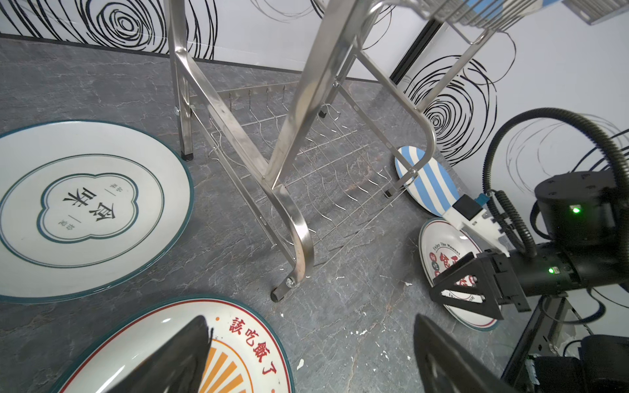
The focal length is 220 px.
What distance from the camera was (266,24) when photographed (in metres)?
0.48

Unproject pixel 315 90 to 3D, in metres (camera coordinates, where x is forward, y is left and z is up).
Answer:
(0.110, -0.001, 0.051)

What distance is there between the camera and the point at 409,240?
1.418ft

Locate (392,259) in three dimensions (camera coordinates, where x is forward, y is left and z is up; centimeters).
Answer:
(39.2, -14.2, -10.0)

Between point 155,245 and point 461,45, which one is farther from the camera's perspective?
point 461,45

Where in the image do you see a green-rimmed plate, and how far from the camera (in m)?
(90, 207), 0.243 m

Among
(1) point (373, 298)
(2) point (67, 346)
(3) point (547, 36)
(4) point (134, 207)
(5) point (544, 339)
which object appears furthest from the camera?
(3) point (547, 36)

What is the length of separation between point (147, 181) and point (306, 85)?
0.877 ft

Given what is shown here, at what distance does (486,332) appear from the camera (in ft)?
1.31

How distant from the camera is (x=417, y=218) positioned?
1.566ft

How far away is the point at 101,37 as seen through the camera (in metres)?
0.38

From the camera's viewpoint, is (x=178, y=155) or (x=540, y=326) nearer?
(x=178, y=155)

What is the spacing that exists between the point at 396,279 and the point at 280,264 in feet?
0.67

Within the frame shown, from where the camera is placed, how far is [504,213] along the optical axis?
0.29 metres

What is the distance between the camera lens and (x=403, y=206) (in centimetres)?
47.6

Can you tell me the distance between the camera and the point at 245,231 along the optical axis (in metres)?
0.31

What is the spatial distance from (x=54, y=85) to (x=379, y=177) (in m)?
0.54

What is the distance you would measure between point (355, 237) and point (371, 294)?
0.09 m
